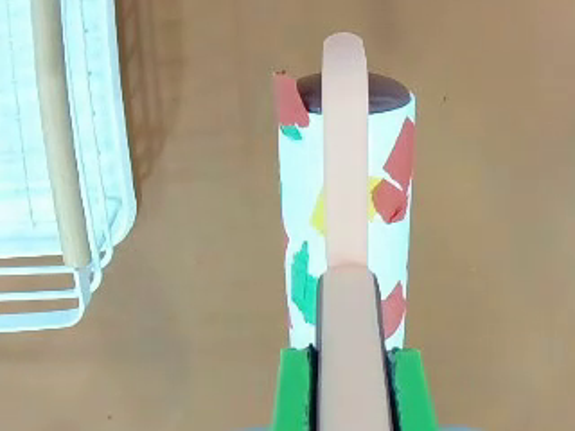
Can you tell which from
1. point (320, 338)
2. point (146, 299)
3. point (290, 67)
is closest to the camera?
point (320, 338)

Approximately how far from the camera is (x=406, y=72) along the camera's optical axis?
1.329 feet

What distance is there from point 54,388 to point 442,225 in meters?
0.334

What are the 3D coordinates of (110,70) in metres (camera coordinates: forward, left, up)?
(0.403, 0.114, 0.092)

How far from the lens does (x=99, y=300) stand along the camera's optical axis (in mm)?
473

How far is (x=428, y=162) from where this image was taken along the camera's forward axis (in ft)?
1.399

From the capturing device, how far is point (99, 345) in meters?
0.487

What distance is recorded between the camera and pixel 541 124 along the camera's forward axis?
41.4 centimetres

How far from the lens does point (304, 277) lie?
200 millimetres

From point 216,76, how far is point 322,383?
1.015ft

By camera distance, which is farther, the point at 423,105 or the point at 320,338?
the point at 423,105

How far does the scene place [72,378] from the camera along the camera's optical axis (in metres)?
0.499

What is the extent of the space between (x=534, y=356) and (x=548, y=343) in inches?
0.60

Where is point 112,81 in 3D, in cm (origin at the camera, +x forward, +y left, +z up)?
(40.5, 11.3, 8.5)

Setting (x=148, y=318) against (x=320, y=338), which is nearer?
(x=320, y=338)

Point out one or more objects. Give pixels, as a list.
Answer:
- basket (63,61)

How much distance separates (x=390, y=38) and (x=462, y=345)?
0.234 metres

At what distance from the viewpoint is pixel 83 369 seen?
0.495 meters
